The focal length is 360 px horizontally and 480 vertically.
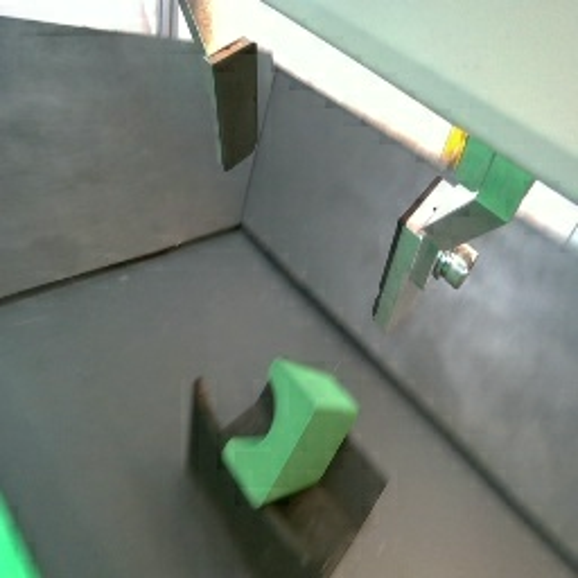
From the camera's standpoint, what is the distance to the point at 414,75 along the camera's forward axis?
0.223 feet

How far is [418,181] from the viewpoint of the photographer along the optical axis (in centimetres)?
45.2

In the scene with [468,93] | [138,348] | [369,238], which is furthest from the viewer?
[369,238]

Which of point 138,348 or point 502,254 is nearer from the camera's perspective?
point 138,348

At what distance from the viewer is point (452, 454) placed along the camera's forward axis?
358 mm

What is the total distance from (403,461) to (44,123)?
447mm

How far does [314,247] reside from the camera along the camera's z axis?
475mm

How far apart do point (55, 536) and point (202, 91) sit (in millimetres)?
428

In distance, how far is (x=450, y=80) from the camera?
6.4 cm

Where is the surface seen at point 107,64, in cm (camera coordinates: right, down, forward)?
(-20.7, -20.2, 41.4)

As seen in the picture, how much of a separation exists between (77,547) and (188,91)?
418mm

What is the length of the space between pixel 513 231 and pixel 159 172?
426mm

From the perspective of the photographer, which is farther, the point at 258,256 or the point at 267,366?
the point at 258,256

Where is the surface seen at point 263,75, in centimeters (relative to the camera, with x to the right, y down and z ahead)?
(-3.1, -26.4, 57.5)

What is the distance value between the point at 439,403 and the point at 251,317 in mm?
218

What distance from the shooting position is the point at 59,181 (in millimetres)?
372

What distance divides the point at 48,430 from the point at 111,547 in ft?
0.30

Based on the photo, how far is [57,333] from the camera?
334 millimetres

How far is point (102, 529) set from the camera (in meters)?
0.24

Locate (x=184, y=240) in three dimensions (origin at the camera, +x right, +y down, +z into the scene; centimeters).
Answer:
(-12.9, -5.0, 46.3)

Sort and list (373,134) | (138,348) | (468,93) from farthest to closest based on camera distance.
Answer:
(373,134)
(138,348)
(468,93)

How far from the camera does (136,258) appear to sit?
423 mm

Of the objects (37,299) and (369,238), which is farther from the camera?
(369,238)
